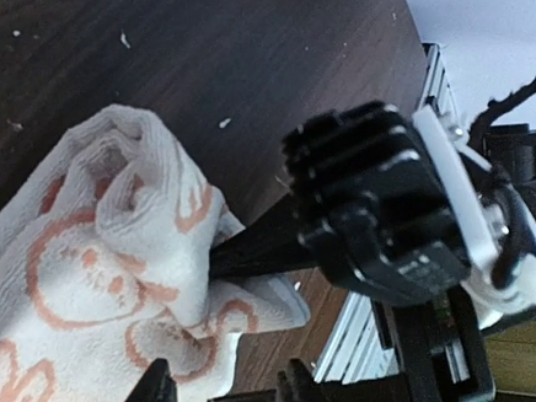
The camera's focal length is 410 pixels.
For someone standing behind the camera and looking the same way, is the towel seen at (x=82, y=285) to their right or left?
[A] right
[B] left
[B]
Suppose the towel seen at (x=82, y=285) gets flicked horizontally so it crosses the whole picture before leaving. Does it go left or right?
[A] right
[B] left
[A]
